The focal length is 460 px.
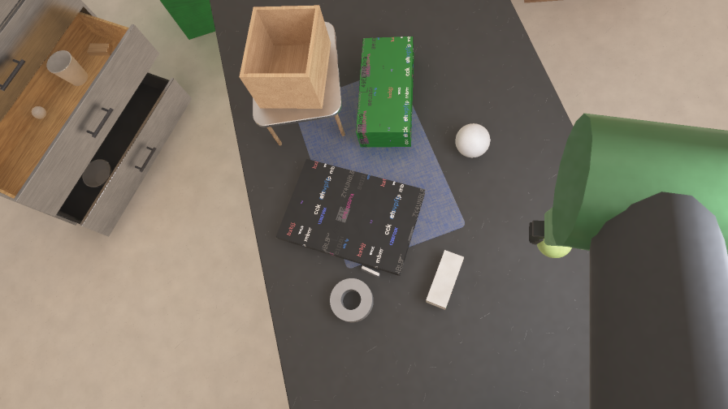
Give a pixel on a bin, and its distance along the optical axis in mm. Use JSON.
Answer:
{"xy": [286, 53], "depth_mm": 785}

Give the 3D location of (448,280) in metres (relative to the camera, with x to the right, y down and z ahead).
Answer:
(0.128, 0.116, 0.707)

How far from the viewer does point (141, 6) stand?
6.712ft

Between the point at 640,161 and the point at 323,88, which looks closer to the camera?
the point at 640,161

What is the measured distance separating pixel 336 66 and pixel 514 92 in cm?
32.0

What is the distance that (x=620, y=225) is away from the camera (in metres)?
0.302

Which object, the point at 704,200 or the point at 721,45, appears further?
the point at 721,45

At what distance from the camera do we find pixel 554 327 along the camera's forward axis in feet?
2.266

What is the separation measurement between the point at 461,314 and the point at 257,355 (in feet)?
3.185

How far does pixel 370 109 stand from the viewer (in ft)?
2.573

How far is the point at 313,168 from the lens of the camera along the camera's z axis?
0.808 metres

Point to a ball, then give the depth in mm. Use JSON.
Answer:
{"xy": [472, 140], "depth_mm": 747}

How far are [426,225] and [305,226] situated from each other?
201 mm

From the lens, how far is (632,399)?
238mm

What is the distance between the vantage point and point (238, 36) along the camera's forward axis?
0.948 meters

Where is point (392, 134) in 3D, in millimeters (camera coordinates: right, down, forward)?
(48, -117, 772)

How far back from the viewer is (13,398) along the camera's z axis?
5.077 ft

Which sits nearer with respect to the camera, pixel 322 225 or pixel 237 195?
pixel 322 225

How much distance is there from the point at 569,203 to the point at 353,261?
45.5 centimetres

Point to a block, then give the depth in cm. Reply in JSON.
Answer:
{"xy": [444, 279], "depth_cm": 70.8}
